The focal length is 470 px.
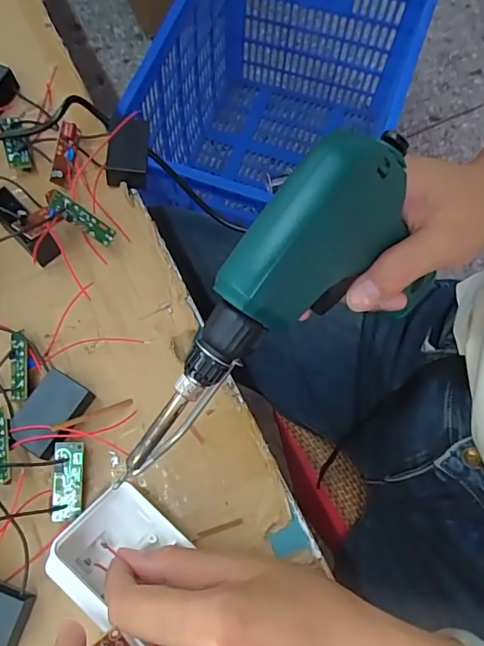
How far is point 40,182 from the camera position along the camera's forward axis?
35.5 cm

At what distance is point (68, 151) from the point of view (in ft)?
1.12

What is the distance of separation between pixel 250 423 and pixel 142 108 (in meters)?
0.82

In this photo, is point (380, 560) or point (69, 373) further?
point (380, 560)

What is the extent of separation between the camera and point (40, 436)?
0.26m

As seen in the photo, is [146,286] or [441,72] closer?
[146,286]

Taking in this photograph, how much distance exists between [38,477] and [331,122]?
1306mm

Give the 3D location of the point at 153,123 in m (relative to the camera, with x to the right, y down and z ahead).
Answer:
(-0.185, -0.402, 0.994)

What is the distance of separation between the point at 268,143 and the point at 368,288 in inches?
46.21

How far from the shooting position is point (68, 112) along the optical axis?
0.35 meters

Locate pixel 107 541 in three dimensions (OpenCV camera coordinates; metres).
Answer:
(-0.074, 0.120, 0.245)

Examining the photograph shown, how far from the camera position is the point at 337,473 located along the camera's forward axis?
20.94 inches

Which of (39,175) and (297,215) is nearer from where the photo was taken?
(297,215)

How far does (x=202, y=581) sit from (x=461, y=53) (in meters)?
1.64

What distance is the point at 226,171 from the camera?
1.29m

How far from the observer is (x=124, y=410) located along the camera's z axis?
28.6 centimetres

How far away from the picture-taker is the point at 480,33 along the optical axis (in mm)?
1497

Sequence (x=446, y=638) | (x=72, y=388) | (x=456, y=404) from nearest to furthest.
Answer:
(x=446, y=638), (x=72, y=388), (x=456, y=404)

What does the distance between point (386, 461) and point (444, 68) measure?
1.38m

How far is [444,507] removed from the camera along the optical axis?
361 millimetres

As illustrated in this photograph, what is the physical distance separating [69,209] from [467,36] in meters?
1.59

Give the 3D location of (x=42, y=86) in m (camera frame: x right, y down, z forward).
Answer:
(-0.158, -0.185, 0.381)

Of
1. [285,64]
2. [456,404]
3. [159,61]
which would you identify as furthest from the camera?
[285,64]
